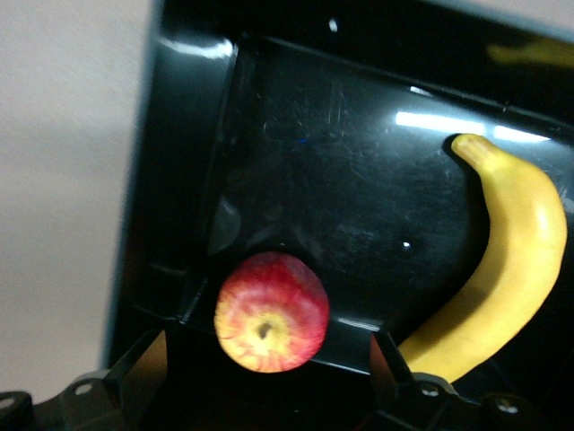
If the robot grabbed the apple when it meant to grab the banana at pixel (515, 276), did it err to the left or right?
left
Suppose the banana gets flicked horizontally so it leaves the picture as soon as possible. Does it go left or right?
right
